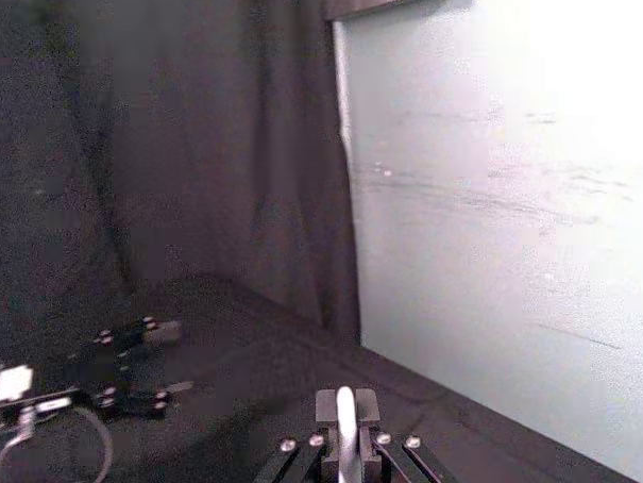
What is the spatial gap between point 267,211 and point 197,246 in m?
0.168

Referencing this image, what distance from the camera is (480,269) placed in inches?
29.98

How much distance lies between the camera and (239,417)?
47.0 cm

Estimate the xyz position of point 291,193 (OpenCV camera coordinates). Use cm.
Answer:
(-6.5, -10.6, 91.9)

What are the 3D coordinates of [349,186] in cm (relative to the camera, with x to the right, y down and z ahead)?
(6.0, -11.8, 90.9)

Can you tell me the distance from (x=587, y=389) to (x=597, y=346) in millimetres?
85

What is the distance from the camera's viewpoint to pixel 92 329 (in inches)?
28.20

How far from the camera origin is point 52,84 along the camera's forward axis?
0.676 meters

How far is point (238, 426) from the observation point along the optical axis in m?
0.458

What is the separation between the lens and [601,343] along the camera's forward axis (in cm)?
64.5

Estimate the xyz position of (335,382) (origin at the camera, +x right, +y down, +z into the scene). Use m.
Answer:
(0.017, 0.173, 0.512)

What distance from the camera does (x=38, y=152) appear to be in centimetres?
68.7

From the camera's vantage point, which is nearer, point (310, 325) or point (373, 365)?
point (373, 365)

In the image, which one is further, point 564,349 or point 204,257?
point 204,257

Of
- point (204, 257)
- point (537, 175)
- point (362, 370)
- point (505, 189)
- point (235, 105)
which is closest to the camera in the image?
point (362, 370)

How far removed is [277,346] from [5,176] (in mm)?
522

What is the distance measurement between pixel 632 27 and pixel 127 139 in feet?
2.578

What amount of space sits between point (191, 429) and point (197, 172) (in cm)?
53.0

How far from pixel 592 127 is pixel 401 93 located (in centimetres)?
32.7

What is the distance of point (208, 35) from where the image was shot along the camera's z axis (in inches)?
30.53

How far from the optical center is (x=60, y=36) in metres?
0.666

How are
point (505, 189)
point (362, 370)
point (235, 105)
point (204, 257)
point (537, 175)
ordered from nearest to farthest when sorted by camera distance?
point (362, 370) → point (537, 175) → point (505, 189) → point (235, 105) → point (204, 257)

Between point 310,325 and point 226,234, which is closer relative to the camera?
point 310,325
